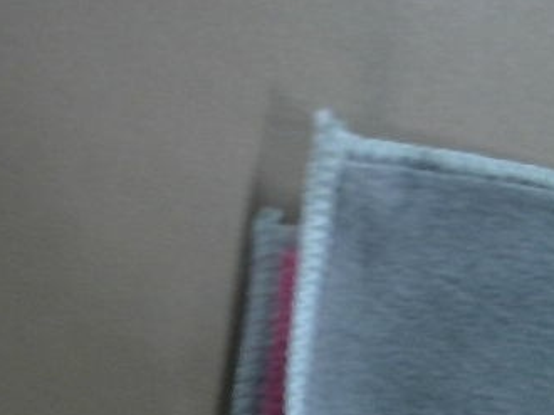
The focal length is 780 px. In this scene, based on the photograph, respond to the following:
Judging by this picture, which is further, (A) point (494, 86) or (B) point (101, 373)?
(A) point (494, 86)

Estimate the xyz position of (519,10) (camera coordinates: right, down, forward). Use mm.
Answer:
(58, -47, 194)

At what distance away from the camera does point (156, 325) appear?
0.559ft

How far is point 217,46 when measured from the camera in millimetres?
180

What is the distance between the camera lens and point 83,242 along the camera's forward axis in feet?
0.56

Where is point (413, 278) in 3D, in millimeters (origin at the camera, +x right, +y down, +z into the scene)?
(32, 16, 181)

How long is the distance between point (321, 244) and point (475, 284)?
0.04 meters

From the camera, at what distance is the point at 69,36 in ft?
0.57

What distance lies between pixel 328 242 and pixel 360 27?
5.1cm

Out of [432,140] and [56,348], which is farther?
[432,140]

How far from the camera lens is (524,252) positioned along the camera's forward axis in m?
0.19

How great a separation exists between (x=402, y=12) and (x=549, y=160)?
50mm

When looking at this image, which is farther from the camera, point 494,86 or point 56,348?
point 494,86

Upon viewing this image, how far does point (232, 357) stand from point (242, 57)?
0.07 metres

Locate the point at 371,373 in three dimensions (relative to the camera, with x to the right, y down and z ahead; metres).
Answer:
(0.022, 0.038, 0.176)

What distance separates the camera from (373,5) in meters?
0.19

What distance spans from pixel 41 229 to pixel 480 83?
108mm

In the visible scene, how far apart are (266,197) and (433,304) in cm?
4.6

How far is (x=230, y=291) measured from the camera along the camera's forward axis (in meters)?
0.17

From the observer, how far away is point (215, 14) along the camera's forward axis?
0.591 ft

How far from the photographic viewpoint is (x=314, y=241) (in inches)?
6.96
